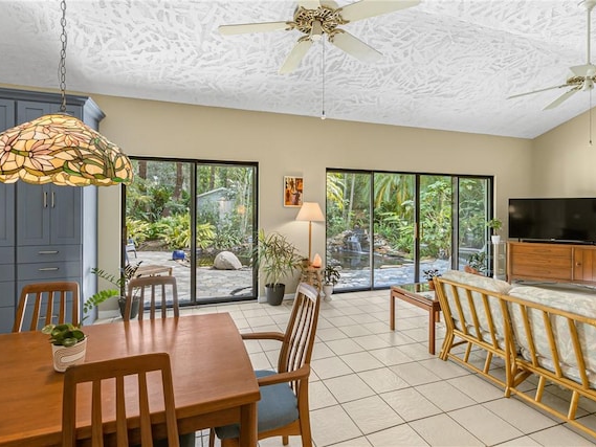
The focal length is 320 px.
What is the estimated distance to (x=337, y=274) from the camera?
5.25 meters

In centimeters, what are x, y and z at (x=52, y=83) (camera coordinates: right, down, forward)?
(-300, -172, 391)

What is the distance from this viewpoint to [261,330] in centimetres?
387

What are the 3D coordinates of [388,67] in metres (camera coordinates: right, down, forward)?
(1.16, -2.02, 4.23)

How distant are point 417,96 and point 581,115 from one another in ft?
12.0

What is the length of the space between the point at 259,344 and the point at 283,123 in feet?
10.9

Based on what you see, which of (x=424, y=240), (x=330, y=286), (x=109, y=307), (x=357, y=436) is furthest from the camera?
(x=424, y=240)

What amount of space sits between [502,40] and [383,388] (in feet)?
13.6

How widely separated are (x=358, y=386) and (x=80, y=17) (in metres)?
4.21

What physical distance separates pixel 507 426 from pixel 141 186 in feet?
15.2

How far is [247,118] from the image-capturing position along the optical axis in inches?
193

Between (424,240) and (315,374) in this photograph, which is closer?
(315,374)

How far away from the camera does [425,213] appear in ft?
20.1

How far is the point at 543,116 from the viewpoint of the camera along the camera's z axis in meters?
6.05

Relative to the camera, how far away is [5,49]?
11.0 ft

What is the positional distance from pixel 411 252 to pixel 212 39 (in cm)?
472

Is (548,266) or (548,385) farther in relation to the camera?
(548,266)

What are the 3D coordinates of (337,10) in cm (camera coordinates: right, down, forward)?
(26, -140, 215)

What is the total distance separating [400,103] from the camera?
16.7ft

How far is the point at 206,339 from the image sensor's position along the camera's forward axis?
177cm

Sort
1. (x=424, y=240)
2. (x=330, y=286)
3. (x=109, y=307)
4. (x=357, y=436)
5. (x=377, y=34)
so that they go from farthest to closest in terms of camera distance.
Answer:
(x=424, y=240)
(x=330, y=286)
(x=109, y=307)
(x=377, y=34)
(x=357, y=436)

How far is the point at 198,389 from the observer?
4.18 ft

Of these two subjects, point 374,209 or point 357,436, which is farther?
point 374,209
